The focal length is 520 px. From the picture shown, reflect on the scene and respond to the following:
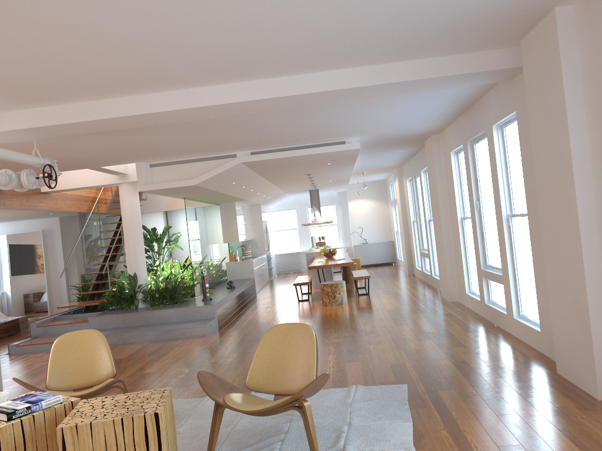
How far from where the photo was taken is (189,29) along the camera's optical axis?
339cm

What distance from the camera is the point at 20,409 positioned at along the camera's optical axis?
3.02 meters

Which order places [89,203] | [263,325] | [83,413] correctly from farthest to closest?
1. [89,203]
2. [263,325]
3. [83,413]

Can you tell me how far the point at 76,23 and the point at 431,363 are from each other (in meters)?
4.11

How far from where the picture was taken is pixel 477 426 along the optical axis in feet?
11.4

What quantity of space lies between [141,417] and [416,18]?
3089mm

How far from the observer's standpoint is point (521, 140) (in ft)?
16.1

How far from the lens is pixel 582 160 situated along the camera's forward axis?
3.68 m

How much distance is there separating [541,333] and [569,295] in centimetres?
115

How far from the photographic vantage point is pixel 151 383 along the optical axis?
5433mm

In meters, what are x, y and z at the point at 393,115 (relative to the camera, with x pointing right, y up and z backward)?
(1.14, 1.36, -6.45)

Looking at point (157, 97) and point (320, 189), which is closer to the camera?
point (157, 97)

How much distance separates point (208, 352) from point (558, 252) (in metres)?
4.30

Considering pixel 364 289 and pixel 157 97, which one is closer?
pixel 157 97

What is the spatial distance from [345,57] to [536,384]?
10.0 ft

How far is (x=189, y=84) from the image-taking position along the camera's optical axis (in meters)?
4.58

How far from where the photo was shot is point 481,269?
267 inches

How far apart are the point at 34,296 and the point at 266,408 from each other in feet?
36.5

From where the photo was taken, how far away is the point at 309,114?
5867 millimetres

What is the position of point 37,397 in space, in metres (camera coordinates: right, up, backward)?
(-1.64, -1.07, -3.24)

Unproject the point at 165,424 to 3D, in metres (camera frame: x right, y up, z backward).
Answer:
(-0.76, -1.12, -2.93)

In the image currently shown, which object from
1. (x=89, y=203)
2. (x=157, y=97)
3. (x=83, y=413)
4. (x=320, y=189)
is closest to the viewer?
(x=83, y=413)

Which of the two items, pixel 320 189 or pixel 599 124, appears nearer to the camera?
pixel 599 124
